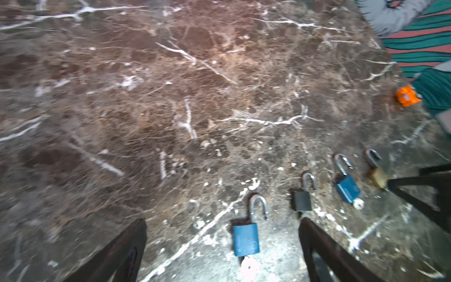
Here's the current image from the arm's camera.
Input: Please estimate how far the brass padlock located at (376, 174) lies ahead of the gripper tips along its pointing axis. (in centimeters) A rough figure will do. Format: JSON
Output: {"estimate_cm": 18}
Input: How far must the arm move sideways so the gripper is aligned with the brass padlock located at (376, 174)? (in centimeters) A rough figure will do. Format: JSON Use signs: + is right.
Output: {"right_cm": 31}
